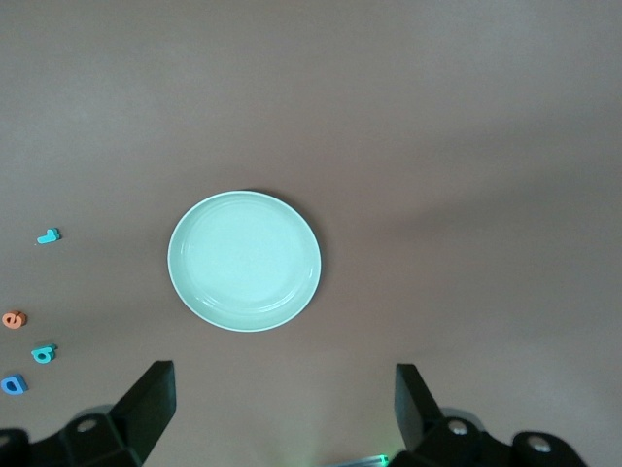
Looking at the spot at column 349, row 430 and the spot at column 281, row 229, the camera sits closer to the spot at column 281, row 229.
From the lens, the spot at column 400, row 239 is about 0.504 metres away.
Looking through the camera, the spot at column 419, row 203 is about 0.488 metres away.
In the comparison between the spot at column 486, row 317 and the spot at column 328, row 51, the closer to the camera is the spot at column 328, row 51.
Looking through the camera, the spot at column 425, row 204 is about 0.489 metres away.
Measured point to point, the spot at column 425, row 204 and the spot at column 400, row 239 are 0.056 metres apart.
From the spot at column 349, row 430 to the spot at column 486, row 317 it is 0.287 metres.
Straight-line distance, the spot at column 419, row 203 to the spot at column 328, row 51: 0.216 metres.
